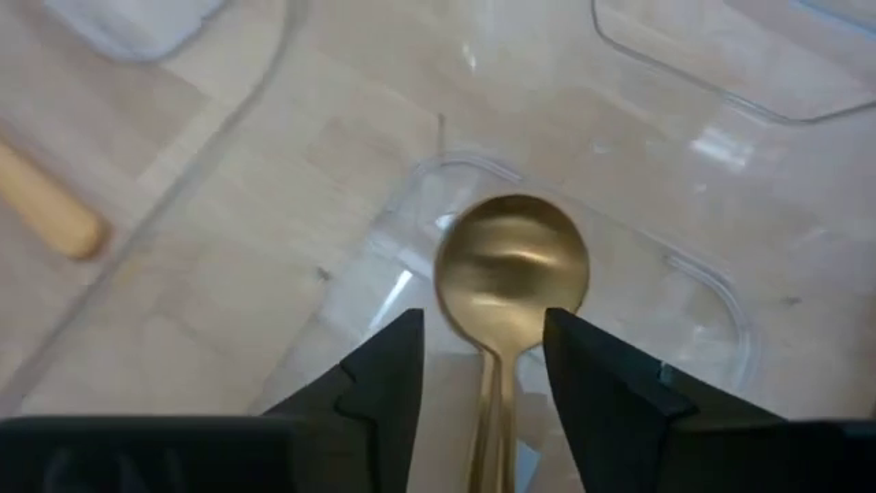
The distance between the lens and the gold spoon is 14.8 centimeters.
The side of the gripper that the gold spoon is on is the right.
